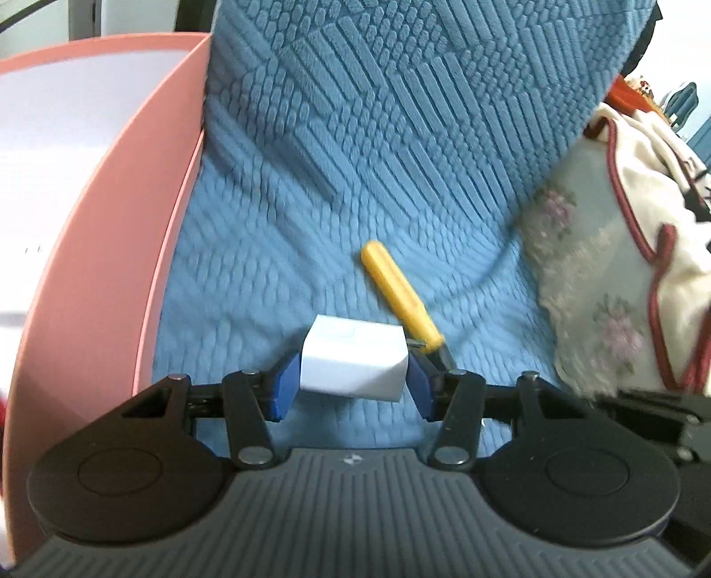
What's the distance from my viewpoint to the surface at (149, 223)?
About 146 mm.
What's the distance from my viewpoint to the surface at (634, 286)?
About 216 mm.
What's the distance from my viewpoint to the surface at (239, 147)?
About 255 mm.
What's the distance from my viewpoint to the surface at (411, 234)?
About 306 mm.
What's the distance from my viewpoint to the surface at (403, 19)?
About 194 mm.
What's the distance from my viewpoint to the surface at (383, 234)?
About 294 mm.
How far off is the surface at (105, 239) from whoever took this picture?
About 96 mm.
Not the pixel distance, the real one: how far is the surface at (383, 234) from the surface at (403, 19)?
About 188 mm.
